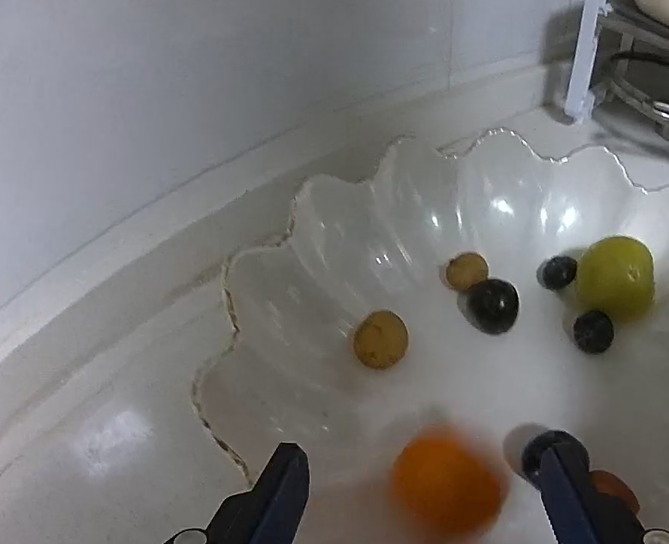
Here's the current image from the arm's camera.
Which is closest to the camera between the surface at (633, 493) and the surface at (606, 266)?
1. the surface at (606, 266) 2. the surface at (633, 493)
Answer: 2.
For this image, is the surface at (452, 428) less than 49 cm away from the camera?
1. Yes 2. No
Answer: 1.
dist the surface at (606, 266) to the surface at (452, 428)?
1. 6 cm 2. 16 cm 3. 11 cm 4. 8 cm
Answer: 3.
